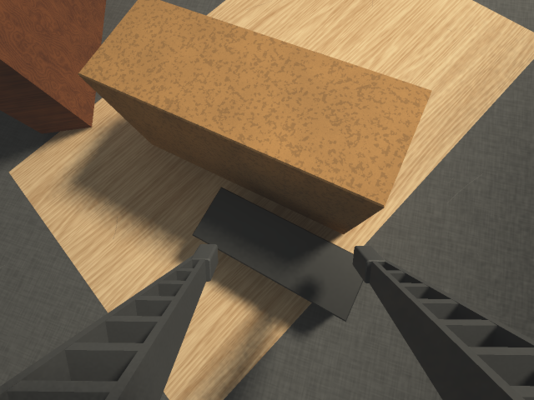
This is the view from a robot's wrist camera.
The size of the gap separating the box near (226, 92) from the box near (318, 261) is 14 millimeters.
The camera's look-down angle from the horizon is 73°.
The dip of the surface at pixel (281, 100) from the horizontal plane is 0°.
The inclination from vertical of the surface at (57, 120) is 0°.
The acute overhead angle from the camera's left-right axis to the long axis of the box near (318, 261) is 28°.
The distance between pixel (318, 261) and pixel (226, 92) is 117 millimeters.
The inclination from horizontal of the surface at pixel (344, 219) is 90°.
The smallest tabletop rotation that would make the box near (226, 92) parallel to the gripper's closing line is 26°.
